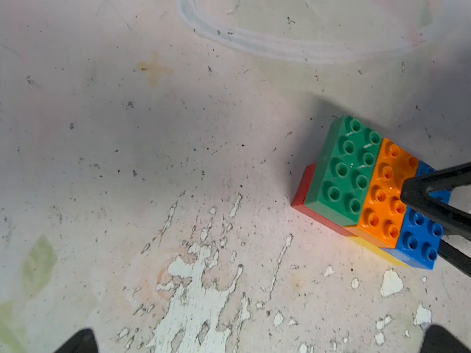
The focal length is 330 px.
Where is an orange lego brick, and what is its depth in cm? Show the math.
Position in the image: (396, 166)
Endpoints: (370, 242), (406, 151)
Size in the image = √((406 − 370)² + (242 − 151)²) = 98 px
Real size ≈ 6.0 cm
Distance = focal length × real size ÷ size in the image = 330 × 6.0 ÷ 98 = 20.2 cm
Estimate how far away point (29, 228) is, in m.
0.196
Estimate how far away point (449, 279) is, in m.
0.271
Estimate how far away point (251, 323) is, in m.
0.220
